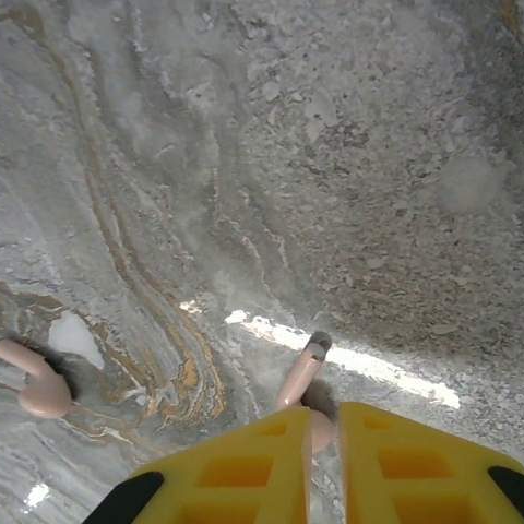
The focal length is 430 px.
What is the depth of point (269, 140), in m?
0.099
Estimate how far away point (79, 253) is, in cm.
12.5
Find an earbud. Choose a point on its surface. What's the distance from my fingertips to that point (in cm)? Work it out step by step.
Where the fingertips would meet: pixel (325, 423), depth ~ 9.4 cm
Earbud: pixel (46, 397), depth ~ 13.7 cm
Forward = object depth - fingertip depth = 13.7 - 9.4 = 4.3 cm
Right of the fingertips ~ -9.0 cm
Down from the fingertips ~ 0.9 cm
Total distance = sqrt(forward**2 + right**2 + down**2) = sqrt(4.3**2 + (-9.0)**2 + 0.9**2) = 10.0 cm
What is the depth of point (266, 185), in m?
0.103
